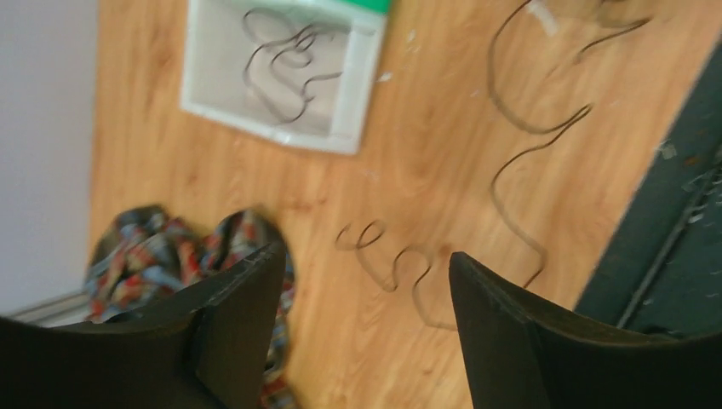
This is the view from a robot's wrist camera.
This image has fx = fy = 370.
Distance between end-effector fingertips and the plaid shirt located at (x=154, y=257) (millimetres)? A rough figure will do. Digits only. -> 418
